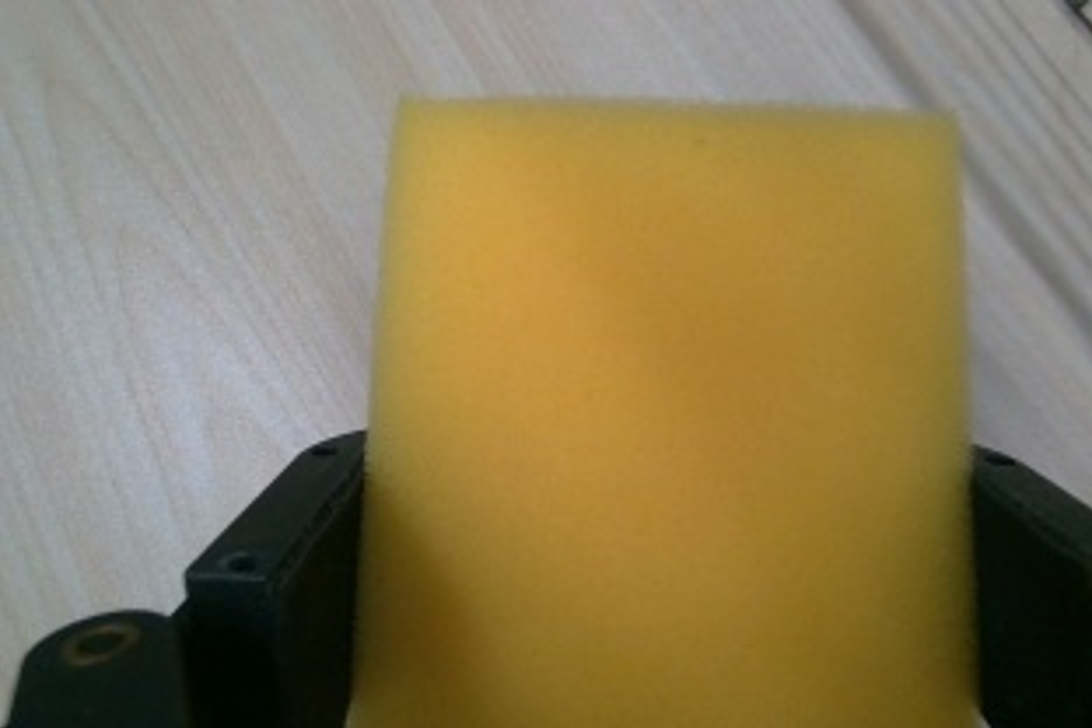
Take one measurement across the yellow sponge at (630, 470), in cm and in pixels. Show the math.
Physical size ≈ 6.7 cm
Edge pixels: (369, 470), (967, 470)
Size in pixels = 967 − 369 = 598 px
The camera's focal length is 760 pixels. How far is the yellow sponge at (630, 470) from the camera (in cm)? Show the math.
Distance from the camera = focal length × physical size ÷ size in pixels = 760 × 6.7 ÷ 598 = 8.5 cm
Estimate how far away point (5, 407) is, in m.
0.152
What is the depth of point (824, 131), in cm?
8.8
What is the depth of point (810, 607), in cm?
8.2
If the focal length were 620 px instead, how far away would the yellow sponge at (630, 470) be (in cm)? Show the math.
Distance from the camera = focal length × physical size ÷ size in pixels = 620 × 6.7 ÷ 598 = 6.9 cm
